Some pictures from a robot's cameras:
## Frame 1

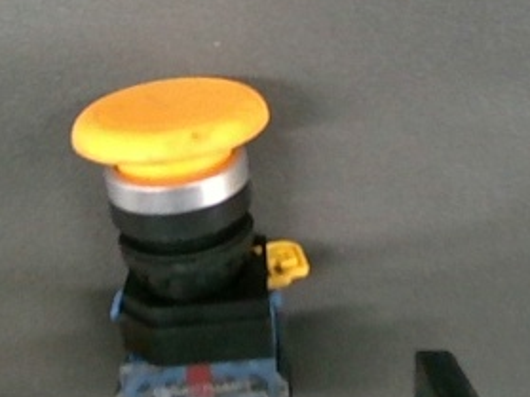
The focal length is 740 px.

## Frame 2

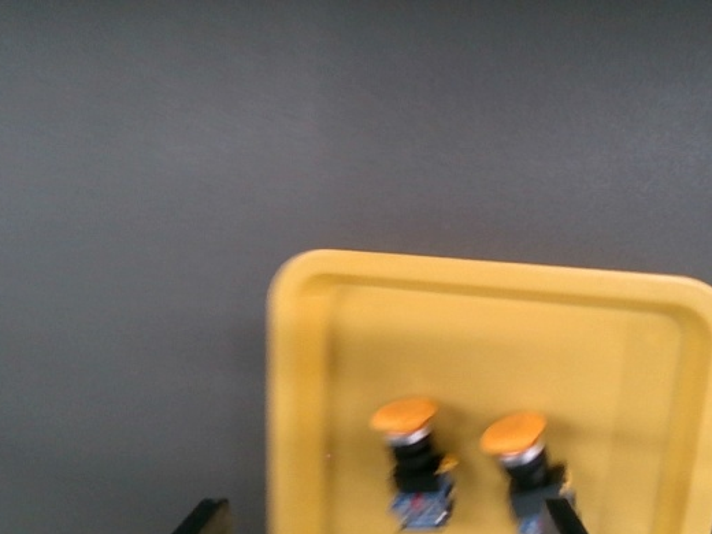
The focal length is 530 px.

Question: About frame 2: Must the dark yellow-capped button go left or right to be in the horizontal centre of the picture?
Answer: Left

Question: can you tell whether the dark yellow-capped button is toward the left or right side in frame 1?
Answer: Left

